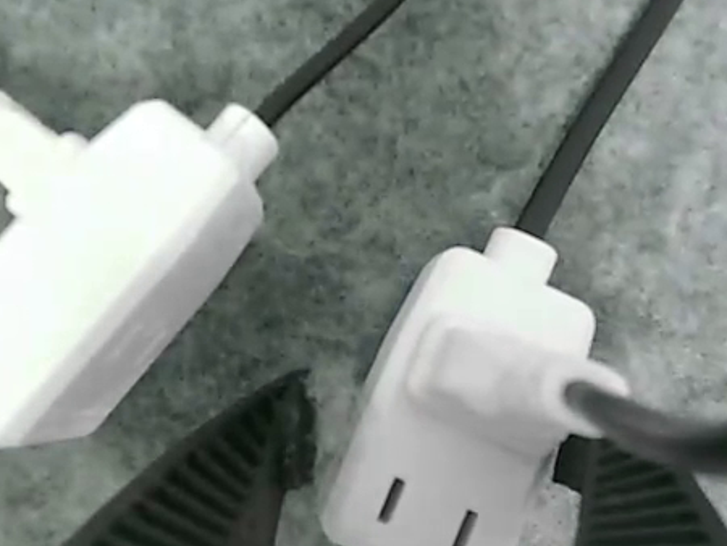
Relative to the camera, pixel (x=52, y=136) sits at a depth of 10.6 centimetres.
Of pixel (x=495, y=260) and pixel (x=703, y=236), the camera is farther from pixel (x=703, y=236).
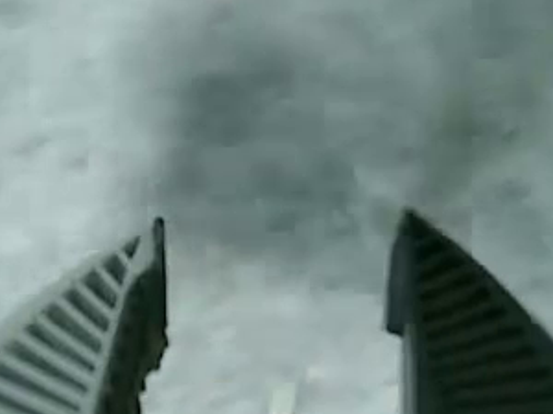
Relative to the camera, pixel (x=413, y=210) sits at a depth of 12.1 centimetres.
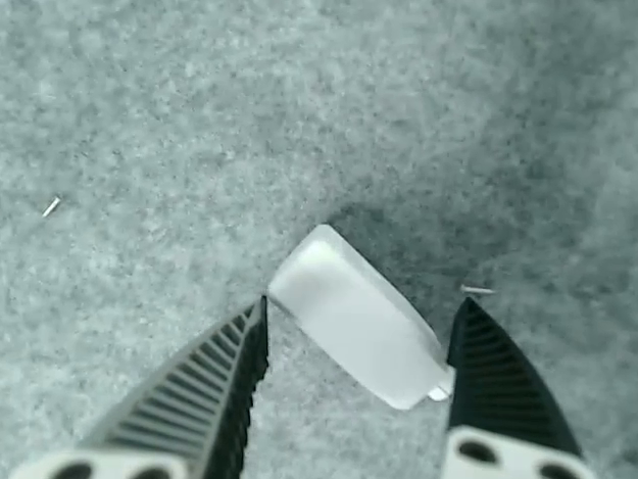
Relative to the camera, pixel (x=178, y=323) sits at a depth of 13.7 centimetres.
